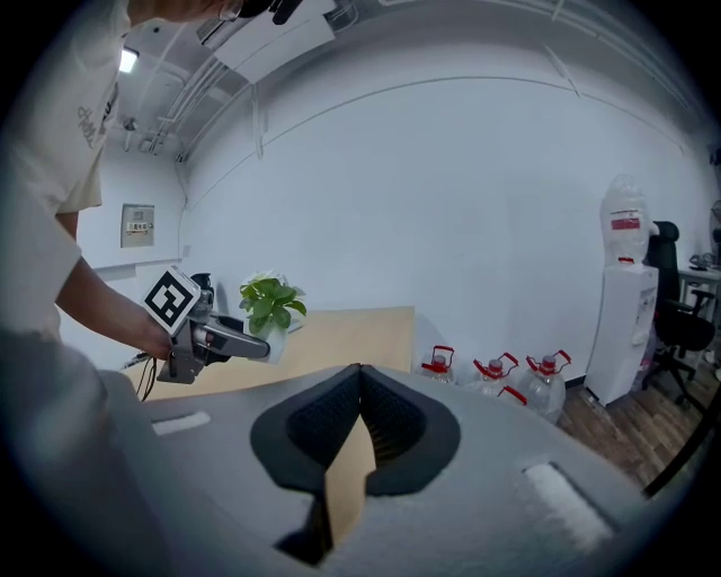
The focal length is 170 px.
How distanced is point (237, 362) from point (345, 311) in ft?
1.900

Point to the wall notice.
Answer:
[138, 225]

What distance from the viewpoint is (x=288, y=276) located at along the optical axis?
1100mm

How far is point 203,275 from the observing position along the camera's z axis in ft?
4.011

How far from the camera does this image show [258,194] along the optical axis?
3.616ft

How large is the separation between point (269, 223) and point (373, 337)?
3.543ft

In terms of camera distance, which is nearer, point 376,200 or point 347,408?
point 347,408

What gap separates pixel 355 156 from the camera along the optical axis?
84.5 centimetres

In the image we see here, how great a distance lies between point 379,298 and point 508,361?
0.698m

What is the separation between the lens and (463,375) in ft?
2.177

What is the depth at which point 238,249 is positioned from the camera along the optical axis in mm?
1256

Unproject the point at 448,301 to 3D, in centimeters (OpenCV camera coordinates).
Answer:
(43.4, 8.1, 79.5)

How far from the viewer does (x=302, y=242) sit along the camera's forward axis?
1.029 m

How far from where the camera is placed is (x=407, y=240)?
828mm

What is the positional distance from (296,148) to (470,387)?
1680 mm

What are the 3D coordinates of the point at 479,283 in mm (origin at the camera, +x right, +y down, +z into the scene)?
(573, -9, 738)

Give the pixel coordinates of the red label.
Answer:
[623, 223]

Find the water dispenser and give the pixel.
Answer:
(623, 339)

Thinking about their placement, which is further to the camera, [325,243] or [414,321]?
[325,243]

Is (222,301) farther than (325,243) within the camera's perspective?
Yes
